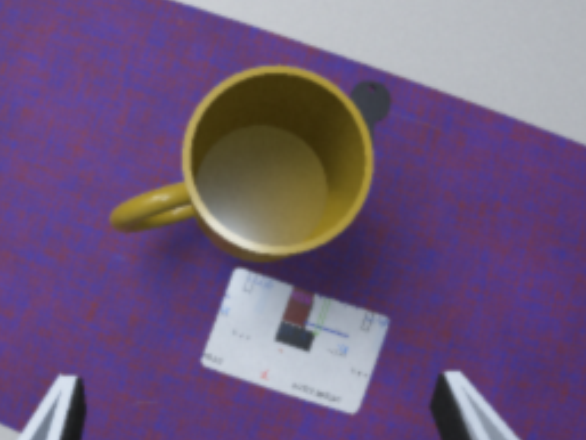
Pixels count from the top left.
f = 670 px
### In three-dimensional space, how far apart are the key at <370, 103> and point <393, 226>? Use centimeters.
Taking depth into account, the key at <370, 103> and point <393, 226> are 6.8 centimetres apart.

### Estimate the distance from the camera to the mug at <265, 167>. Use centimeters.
The camera's distance to the mug at <265, 167> comes out to 35.1 centimetres.

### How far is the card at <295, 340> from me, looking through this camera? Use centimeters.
Relative to the camera, the card at <295, 340> sits at a depth of 34.8 centimetres.

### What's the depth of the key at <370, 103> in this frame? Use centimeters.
Looking through the camera, the key at <370, 103> is about 36.2 centimetres away.

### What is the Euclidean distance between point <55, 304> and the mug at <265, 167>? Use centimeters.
In the real scene, point <55, 304> and the mug at <265, 167> are separated by 13.1 centimetres, point to point.

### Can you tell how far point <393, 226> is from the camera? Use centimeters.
The z-distance from the camera to point <393, 226> is 36.0 centimetres.

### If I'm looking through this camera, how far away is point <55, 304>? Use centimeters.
Seen from the camera, point <55, 304> lies at a depth of 33.5 centimetres.

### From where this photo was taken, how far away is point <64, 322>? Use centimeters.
Point <64, 322> is at a depth of 33.5 centimetres.

